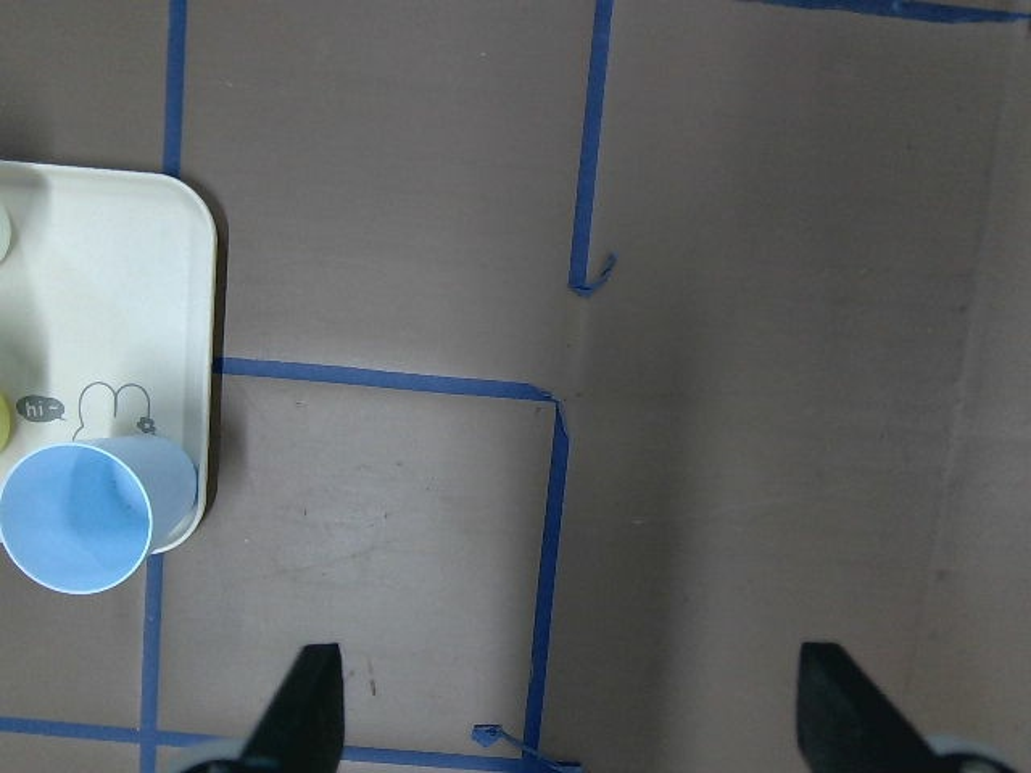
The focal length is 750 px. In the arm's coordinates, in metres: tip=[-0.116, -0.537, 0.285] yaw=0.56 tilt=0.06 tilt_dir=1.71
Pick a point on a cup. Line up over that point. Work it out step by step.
Cup: at (87, 508)
Going straight down, the gripper lands at: (533, 454)
Error right in the picture: about -0.256 m
Error up in the picture: about -0.022 m
Picture right, in the arm's axes = (cos(yaw), sin(yaw)) = (cos(0.56), sin(0.56)) = (0.847, 0.531)
Picture up, in the arm's axes = (-sin(yaw), cos(yaw)) = (-0.531, 0.847)
Move = error right * picture right + error up * picture up = -0.256 * (0.847, 0.531) + (-0.022) * (-0.531, 0.847) = (-0.205, -0.155) m
New position = tip + move = (-0.116, -0.537) + (-0.205, -0.155) = (-0.321, -0.692) m
Length of the move = sqrt((-0.205)^2 + (-0.155)^2) = 0.257 m
Lined up before moving (within 0.02 m)? 0.257 >= 0.02, so no
